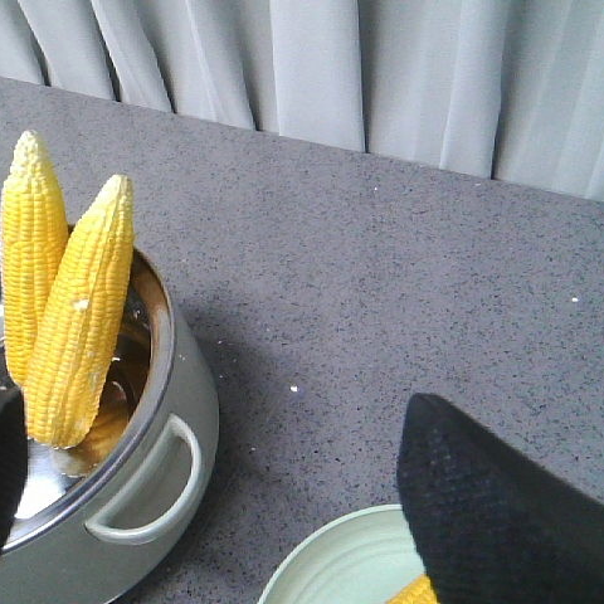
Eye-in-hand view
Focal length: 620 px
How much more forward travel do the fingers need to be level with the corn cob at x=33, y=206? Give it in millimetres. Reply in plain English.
The remaining forward travel before the fingers are even with the corn cob at x=33, y=206 is 281 mm.
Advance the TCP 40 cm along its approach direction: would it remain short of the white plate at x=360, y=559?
No
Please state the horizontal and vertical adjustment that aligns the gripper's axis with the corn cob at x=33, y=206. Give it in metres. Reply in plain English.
The sideways and vertical offset from the gripper's axis to the corn cob at x=33, y=206 is 0.114 m to the left and 0.025 m down.
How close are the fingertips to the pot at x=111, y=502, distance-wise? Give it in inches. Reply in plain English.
Distance from the claw tips to the pot at x=111, y=502 is estimated at 8.6 in.
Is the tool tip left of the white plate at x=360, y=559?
Yes
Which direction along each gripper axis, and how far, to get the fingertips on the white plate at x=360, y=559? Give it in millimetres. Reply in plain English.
Using the gripper's own axes, the move from the fingertips to the white plate at x=360, y=559 is 87 mm to the right, 222 mm down and 191 mm forward.
